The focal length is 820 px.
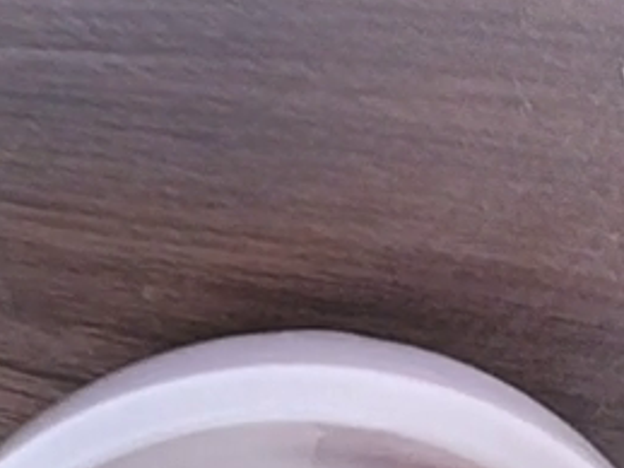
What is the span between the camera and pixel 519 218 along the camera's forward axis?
0.17 meters

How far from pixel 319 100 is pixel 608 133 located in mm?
68

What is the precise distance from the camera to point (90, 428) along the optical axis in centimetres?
11.0

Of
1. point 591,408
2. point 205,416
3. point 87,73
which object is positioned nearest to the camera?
point 205,416

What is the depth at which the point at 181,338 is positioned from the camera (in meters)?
0.17

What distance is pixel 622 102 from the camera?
18.5 centimetres

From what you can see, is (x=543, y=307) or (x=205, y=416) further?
(x=543, y=307)

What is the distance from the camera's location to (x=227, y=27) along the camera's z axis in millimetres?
190

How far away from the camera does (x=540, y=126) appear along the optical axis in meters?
0.18

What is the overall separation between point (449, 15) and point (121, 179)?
87mm

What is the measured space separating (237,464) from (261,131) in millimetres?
79

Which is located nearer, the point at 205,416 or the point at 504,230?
the point at 205,416

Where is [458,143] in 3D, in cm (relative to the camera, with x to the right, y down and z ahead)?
(3.3, -2.0, 18.1)

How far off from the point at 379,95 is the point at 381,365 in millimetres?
85

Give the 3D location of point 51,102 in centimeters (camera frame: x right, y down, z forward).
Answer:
(-6.0, -3.1, 18.3)

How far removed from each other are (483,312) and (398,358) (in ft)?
0.16

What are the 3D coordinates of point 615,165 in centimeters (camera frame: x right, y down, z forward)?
(7.0, -1.6, 18.0)

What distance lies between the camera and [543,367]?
16.5cm

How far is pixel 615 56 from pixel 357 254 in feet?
0.27

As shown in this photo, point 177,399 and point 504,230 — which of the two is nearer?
point 177,399

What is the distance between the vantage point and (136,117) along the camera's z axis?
18.2 centimetres

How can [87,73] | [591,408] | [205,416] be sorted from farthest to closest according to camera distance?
[87,73] > [591,408] > [205,416]

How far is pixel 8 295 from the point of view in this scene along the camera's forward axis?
16.8 cm
